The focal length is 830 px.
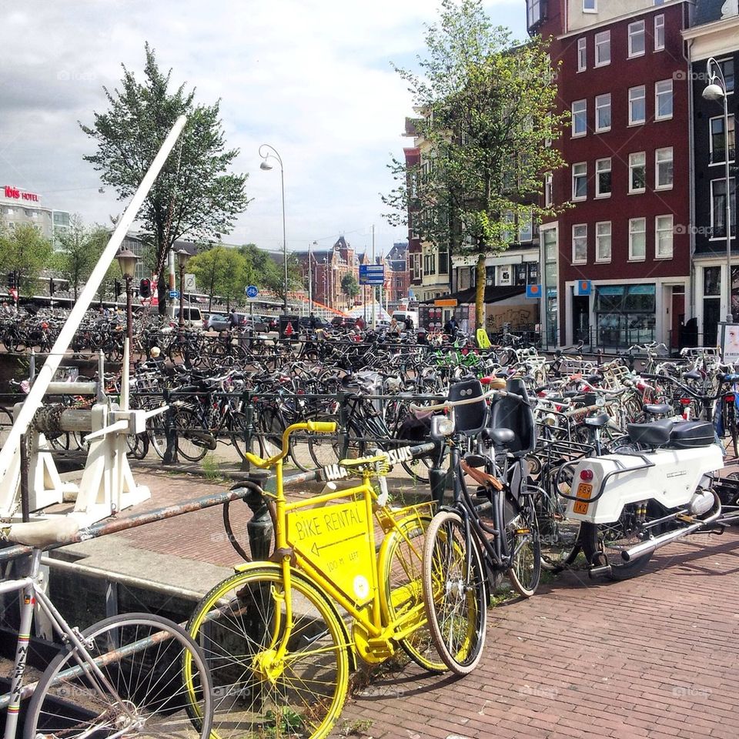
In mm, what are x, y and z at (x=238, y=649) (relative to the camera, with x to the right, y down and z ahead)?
(-621, 1324, 3930)

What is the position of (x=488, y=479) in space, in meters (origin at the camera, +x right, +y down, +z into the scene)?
(0.69, 0.64, 4.83)

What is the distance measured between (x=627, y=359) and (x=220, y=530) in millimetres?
10249

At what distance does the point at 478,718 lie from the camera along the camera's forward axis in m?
3.69

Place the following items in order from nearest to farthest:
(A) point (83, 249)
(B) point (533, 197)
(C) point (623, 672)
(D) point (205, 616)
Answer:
1. (D) point (205, 616)
2. (C) point (623, 672)
3. (B) point (533, 197)
4. (A) point (83, 249)

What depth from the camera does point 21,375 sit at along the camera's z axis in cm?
2523

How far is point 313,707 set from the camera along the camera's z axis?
3.62 metres

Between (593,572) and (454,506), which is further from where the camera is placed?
(593,572)

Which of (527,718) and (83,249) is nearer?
(527,718)

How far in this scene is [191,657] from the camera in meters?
3.09

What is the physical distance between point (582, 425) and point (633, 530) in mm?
1188

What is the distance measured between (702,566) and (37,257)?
62.2 metres

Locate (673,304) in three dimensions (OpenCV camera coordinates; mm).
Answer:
(13145, -2816, 35938)

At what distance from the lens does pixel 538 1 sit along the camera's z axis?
135 feet

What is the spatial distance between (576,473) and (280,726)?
8.81 ft

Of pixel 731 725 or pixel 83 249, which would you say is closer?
pixel 731 725

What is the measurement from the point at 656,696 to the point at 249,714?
6.22 ft

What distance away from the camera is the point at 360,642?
3691 mm

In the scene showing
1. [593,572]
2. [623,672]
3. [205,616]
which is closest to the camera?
[205,616]

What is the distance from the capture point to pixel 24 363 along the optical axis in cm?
2342

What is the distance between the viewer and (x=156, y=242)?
3372 cm

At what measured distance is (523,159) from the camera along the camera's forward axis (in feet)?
94.3

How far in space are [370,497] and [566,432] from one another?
174 inches
